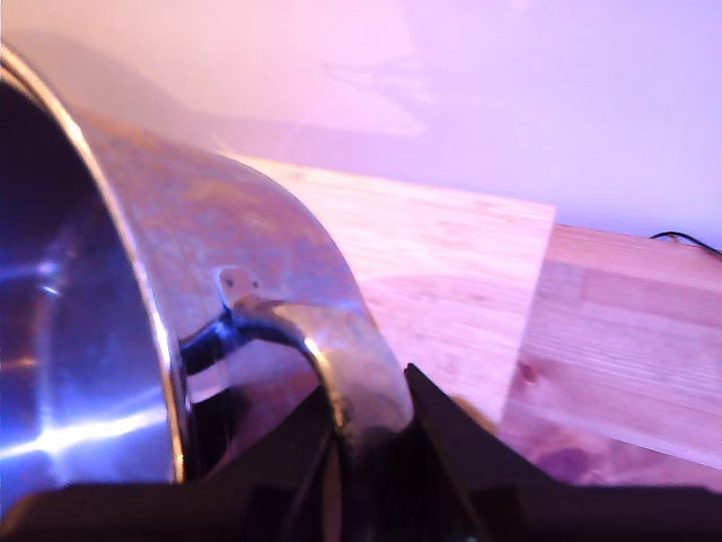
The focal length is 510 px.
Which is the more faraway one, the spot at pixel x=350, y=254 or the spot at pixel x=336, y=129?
The spot at pixel x=336, y=129 is further away.
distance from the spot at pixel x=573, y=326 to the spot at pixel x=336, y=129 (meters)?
That's roughly 0.273 m.
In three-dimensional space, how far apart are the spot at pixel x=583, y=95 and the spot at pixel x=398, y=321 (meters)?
Roughly 0.228 m in a straight line.
